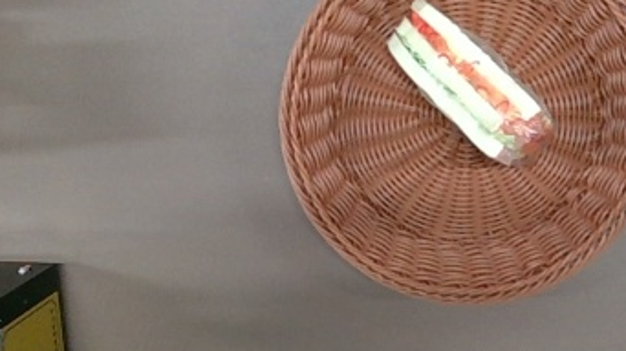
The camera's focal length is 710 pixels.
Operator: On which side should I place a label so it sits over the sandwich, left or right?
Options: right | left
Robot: right
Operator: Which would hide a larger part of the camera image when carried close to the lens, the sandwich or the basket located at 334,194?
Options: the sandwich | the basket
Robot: the basket
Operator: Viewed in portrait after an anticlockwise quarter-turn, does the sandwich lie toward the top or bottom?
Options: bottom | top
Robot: top
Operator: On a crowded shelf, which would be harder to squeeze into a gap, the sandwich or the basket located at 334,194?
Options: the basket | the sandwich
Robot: the basket
